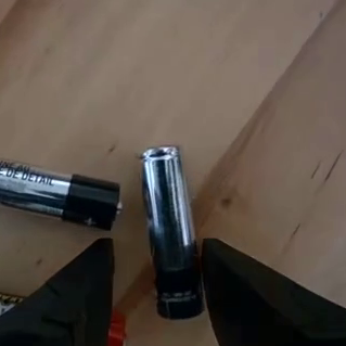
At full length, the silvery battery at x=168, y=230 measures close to 48 mm.
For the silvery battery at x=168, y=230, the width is 13 mm.
